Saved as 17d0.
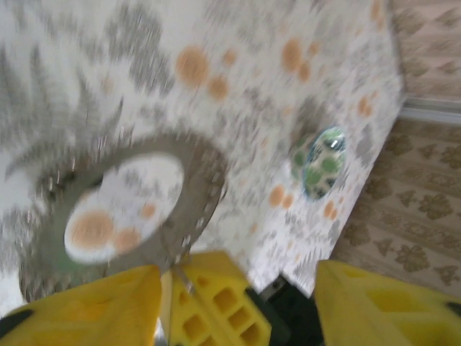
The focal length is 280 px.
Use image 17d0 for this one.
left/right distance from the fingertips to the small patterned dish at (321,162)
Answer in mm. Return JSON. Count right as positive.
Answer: {"right_mm": 153}
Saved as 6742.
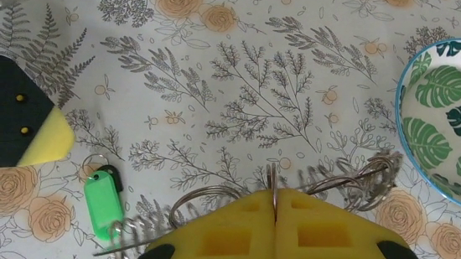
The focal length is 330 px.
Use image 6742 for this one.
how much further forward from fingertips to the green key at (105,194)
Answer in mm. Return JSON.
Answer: {"answer_mm": 108}
